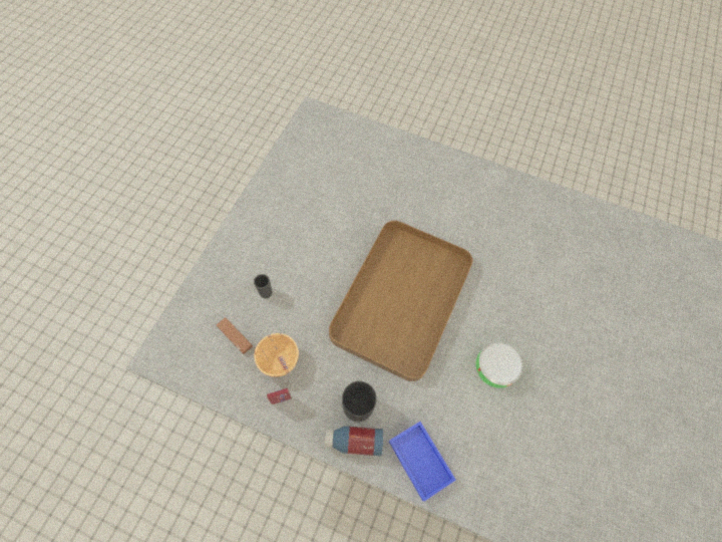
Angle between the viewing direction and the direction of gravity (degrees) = 26
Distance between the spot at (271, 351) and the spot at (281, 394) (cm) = 11.4
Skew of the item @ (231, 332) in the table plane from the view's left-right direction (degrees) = 44
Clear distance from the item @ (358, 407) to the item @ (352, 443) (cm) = 1.1
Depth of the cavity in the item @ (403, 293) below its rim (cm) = 2.7
